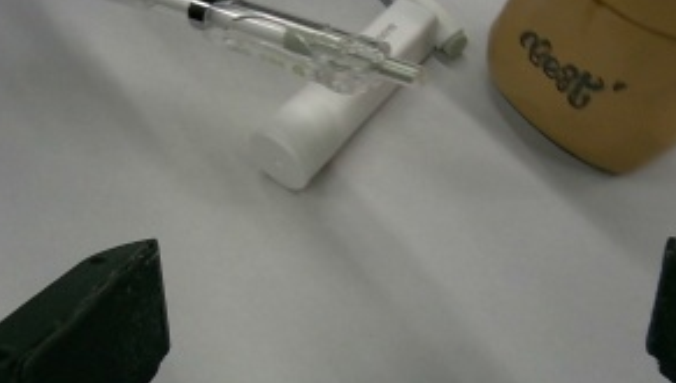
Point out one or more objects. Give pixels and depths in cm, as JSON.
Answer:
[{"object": "tan cup", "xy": [660, 47], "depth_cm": 13.3}, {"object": "marker", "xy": [342, 117], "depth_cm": 17.2}]

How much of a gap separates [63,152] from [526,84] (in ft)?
0.56

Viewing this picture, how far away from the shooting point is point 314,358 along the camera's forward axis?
0.14 metres

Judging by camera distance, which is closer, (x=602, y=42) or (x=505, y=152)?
(x=602, y=42)

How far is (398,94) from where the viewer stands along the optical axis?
0.663 ft

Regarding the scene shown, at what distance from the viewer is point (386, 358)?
14.5 centimetres

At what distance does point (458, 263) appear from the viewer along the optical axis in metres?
0.16

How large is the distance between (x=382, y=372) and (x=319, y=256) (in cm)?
4.2

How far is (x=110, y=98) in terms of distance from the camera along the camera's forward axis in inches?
8.12

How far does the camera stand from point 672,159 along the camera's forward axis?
18.0cm

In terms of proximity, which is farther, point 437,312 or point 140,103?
point 140,103

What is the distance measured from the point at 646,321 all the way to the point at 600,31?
8.8 cm

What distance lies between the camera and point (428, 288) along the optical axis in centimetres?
15.6

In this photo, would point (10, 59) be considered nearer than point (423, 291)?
No

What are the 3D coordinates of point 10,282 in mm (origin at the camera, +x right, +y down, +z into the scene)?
(-104, 29, 163)

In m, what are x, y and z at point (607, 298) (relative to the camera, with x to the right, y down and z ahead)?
(0.084, 0.033, 0.152)

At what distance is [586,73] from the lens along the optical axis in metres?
0.15

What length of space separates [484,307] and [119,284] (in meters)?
0.11
